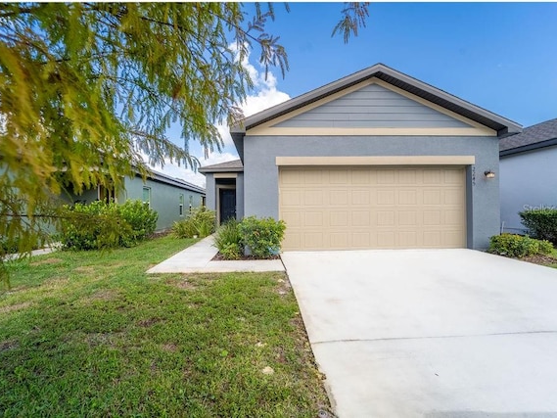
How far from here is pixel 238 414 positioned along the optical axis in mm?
1856

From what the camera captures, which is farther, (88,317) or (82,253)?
(82,253)

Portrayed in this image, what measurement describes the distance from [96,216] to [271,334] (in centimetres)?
215

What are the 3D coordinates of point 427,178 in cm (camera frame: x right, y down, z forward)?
(440, -90, 798)

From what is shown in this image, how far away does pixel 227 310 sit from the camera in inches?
139

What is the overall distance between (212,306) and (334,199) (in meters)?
5.08

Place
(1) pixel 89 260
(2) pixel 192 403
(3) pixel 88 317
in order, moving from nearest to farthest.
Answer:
(2) pixel 192 403, (3) pixel 88 317, (1) pixel 89 260

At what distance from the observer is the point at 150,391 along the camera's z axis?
2050mm

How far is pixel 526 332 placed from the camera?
318 cm

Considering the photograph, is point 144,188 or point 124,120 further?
point 144,188

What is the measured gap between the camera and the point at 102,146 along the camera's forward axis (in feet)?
5.14

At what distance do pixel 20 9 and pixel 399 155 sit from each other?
8.04 m

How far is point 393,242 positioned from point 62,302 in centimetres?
787

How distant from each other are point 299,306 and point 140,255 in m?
5.85

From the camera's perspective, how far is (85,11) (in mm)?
1403

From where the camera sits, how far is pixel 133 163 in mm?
2325

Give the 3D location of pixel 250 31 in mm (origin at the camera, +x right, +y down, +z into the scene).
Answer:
(-228, -1405, 2072)

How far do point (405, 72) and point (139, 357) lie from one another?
28.5 feet

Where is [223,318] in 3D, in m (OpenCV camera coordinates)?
(-0.70, 1.40, 3.31)

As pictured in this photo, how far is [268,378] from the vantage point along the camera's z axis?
2.24 meters

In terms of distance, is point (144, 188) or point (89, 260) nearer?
point (89, 260)

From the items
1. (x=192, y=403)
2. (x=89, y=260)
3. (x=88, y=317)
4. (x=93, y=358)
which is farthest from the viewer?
(x=89, y=260)

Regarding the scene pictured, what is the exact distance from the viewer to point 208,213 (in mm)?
12511
